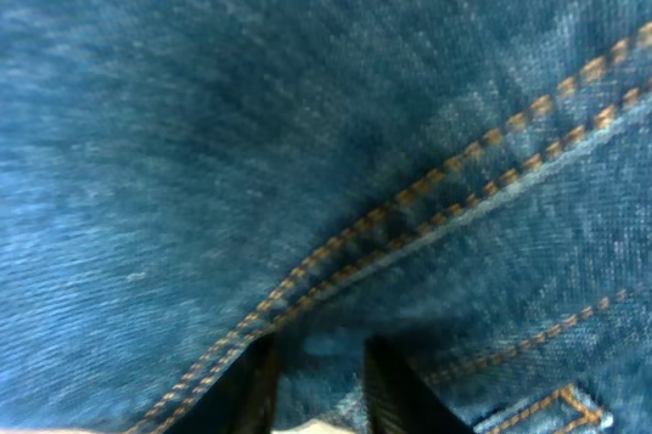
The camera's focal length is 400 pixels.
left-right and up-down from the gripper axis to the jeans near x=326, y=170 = 0.2 cm right; 4.8 cm up.
